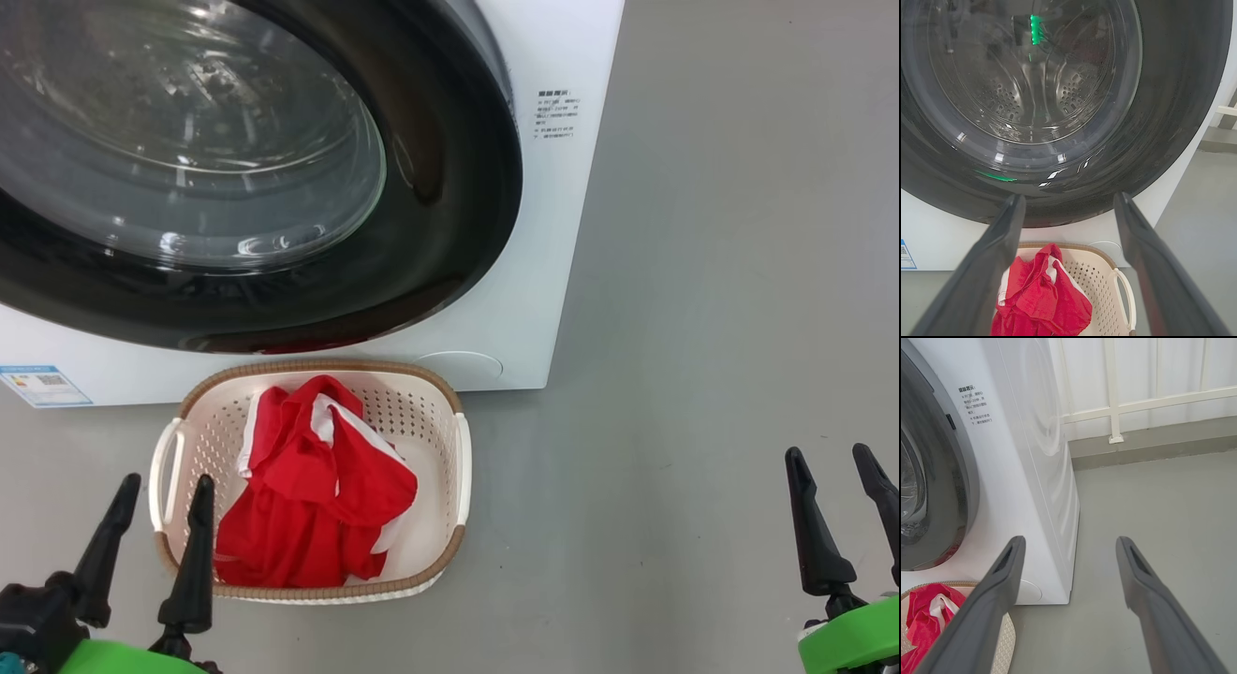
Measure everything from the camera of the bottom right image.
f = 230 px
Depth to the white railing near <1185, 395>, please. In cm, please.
roughly 112.2 cm
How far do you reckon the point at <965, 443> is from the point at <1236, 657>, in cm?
roughly 60.3 cm
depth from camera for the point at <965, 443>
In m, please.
roughly 0.330 m
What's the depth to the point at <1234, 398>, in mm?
roughly 1201 mm
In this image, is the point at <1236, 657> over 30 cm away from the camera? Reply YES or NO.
YES
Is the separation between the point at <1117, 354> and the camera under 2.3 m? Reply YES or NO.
YES
